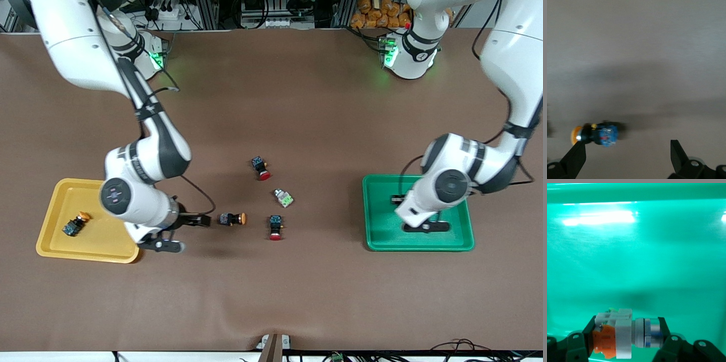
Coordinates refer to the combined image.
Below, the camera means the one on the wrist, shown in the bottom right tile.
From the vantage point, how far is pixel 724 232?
6.25 inches

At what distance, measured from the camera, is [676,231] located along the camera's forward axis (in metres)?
0.166

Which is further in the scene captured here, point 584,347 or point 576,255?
point 576,255

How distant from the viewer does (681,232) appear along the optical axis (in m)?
0.166

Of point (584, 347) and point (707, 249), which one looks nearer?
point (584, 347)

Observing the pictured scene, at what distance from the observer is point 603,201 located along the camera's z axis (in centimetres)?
16.6

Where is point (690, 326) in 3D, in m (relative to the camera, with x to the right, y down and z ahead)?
(0.077, 0.077, 0.205)

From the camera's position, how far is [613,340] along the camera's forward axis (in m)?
0.123

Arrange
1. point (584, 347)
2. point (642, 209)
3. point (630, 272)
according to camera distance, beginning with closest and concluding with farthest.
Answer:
1. point (584, 347)
2. point (642, 209)
3. point (630, 272)

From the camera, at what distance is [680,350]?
9.8cm

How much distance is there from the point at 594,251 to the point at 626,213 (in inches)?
2.54

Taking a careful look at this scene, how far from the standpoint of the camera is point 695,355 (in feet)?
0.331

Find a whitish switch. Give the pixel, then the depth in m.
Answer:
(619,337), 0.121 m

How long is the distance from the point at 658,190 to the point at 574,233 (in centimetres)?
11.4

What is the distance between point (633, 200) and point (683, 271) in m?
0.103

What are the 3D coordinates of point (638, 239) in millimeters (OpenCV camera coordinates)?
(3, -40, 176)

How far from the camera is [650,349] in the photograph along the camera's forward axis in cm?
22.6

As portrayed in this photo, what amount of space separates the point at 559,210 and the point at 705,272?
196 millimetres
